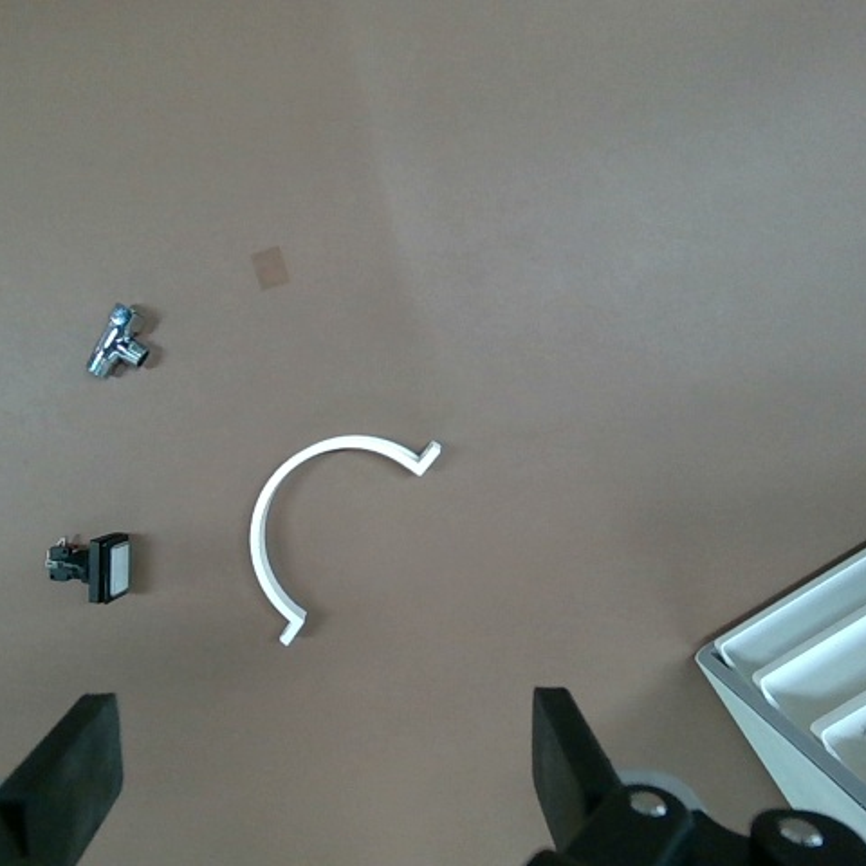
(1) how far from the white curved strip are the gripper tips right now
Tell me briefly.
Solution: The gap from the gripper tips to the white curved strip is around 0.385 m.
